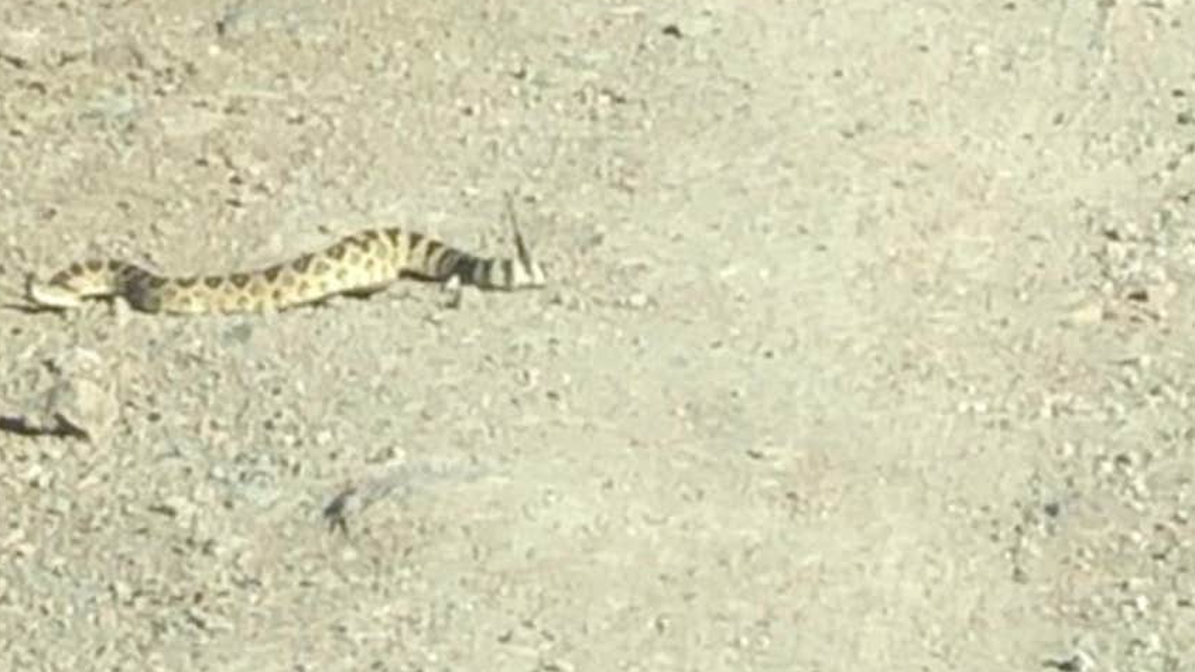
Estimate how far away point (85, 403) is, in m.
8.609
